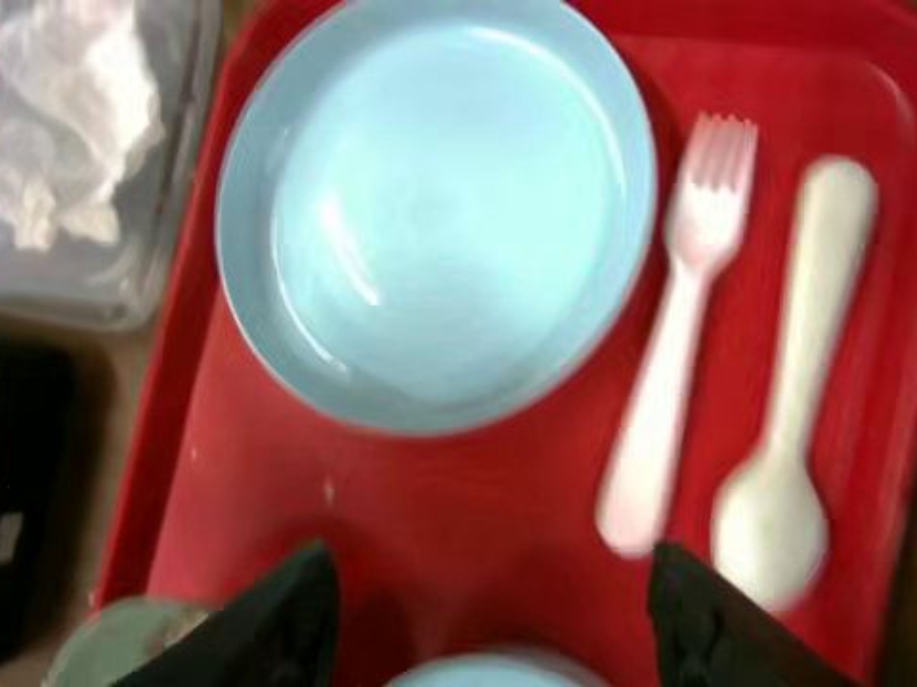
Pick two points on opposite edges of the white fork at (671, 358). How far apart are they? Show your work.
True size ≈ 16.6 cm
Opposite edges: (623, 555), (732, 118)
Size in the image = √((732 - 623)² + (555 - 118)²) = 450 px
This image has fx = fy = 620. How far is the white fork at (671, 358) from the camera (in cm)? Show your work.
Distance from the camera = focal length × true size / size in the image = 620 × 16.6 / 450 = 22.9 cm
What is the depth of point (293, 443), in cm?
27.2
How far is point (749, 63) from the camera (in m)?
0.23
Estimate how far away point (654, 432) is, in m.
0.22
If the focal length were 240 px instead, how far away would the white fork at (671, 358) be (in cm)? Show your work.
Distance from the camera = focal length × true size / size in the image = 240 × 16.6 / 450 = 8.9 cm
